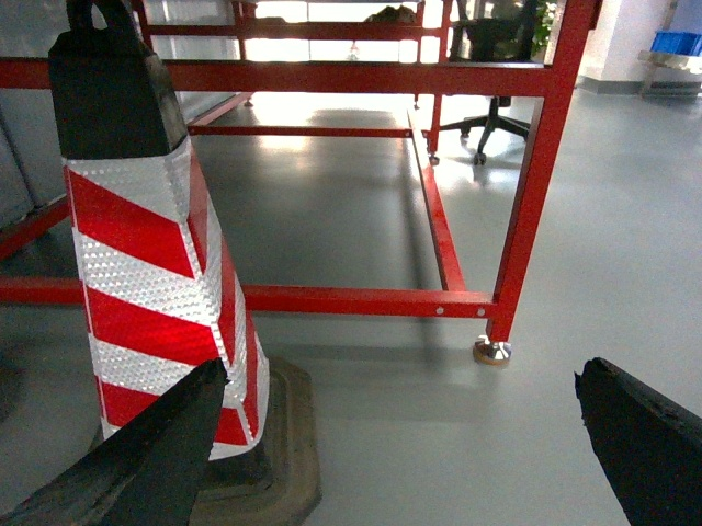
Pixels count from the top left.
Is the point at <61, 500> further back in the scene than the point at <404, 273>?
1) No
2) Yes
1
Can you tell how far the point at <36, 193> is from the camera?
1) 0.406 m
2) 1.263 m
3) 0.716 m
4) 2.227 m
2
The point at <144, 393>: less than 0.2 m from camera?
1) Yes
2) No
2
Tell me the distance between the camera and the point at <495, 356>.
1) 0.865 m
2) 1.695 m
1
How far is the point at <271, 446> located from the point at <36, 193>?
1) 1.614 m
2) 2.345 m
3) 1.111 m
3
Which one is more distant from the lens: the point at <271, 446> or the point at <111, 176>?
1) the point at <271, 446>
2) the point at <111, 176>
1
